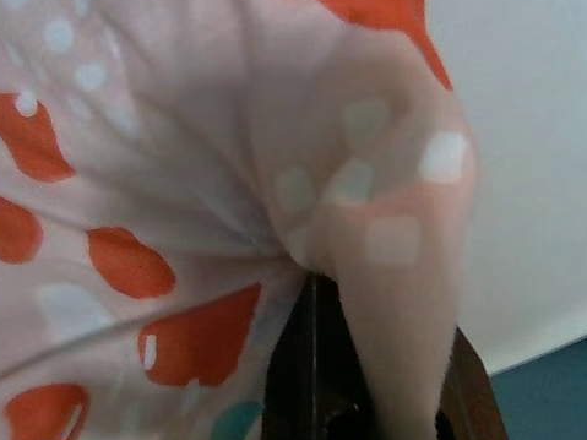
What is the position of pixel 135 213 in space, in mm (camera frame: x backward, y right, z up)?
(-124, -38, 2)

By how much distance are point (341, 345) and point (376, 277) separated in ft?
0.037

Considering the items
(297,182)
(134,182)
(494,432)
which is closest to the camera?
(494,432)

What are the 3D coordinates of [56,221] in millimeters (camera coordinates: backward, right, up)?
(-124, -57, 0)

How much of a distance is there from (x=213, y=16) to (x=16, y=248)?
73 millimetres

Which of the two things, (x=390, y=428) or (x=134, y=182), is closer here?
(x=390, y=428)

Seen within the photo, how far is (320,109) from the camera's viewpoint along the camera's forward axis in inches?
3.17

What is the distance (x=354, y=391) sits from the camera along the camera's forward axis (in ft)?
0.215

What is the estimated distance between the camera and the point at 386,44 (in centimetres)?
7.7

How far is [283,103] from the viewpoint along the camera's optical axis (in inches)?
3.46

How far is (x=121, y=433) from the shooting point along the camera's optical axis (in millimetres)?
125

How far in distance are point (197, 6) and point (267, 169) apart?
0.036 meters

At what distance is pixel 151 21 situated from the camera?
0.104 meters

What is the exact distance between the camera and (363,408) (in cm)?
6.5

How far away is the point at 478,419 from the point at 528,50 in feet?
0.815

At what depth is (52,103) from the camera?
0.120 meters

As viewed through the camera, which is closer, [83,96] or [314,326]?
[314,326]
